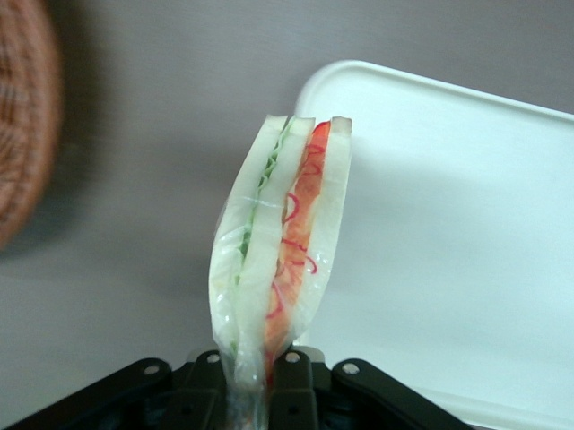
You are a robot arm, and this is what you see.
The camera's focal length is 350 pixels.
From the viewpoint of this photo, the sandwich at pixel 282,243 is 12.5 cm away.
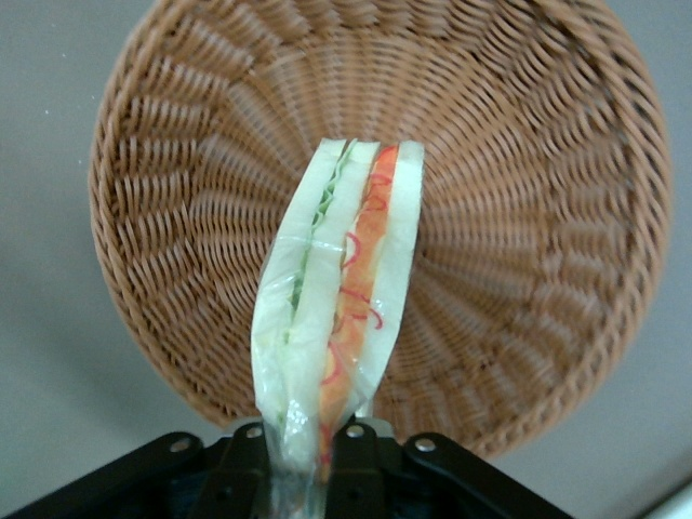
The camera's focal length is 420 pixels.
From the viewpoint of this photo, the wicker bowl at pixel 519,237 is 24.0 cm away.
